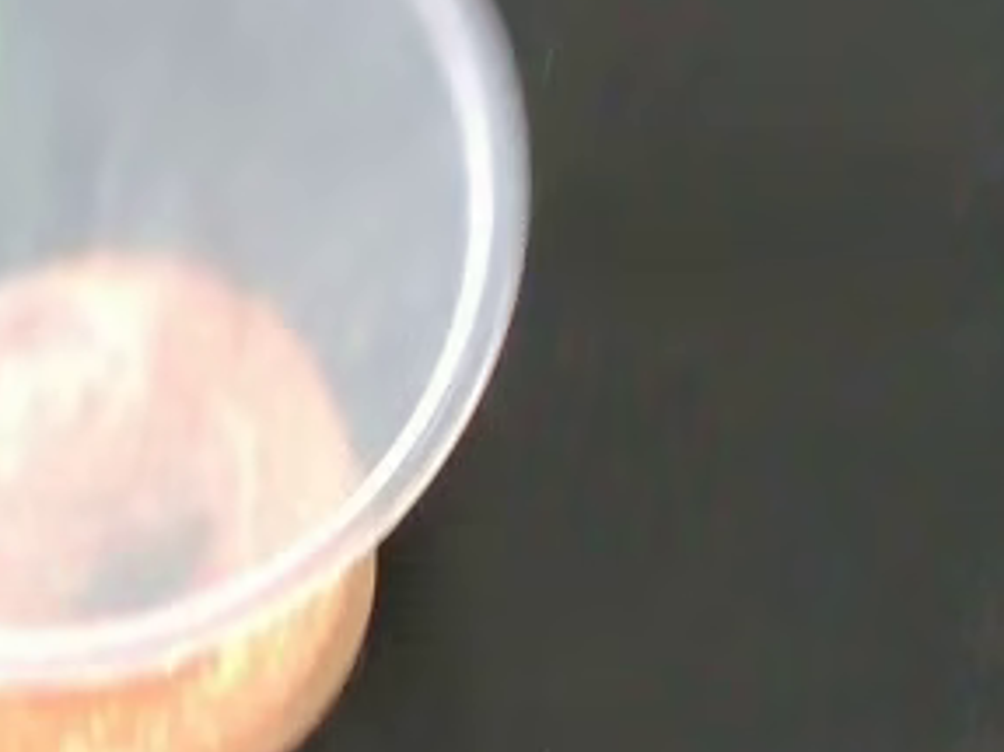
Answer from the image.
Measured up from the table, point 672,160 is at 0.0 centimetres.
